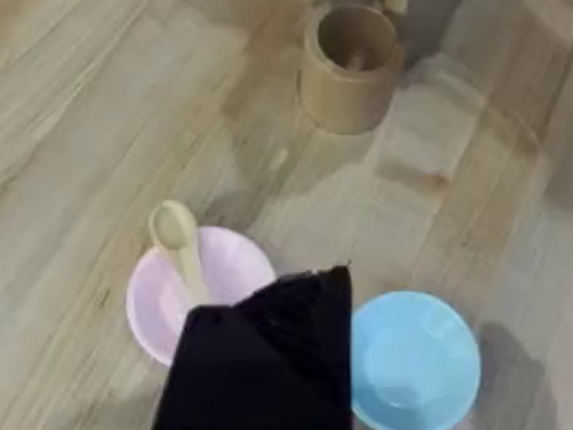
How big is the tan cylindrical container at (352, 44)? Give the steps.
True size: about 7.4 cm
Edge pixels: (344, 134), (358, 6)
Size in pixels = sqrt((358 - 344)^2 + (134 - 6)^2) = 129 px
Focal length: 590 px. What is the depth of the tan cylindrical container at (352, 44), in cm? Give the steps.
Distance = focal length * true size / size in pixels = 590 * 7.4 / 129 = 33.8 cm
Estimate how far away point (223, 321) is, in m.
0.162
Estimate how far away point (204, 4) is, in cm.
39.5
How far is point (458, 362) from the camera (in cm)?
32.7
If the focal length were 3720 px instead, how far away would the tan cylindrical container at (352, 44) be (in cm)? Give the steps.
Distance = focal length * true size / size in pixels = 3720 * 7.4 / 129 = 213.4 cm
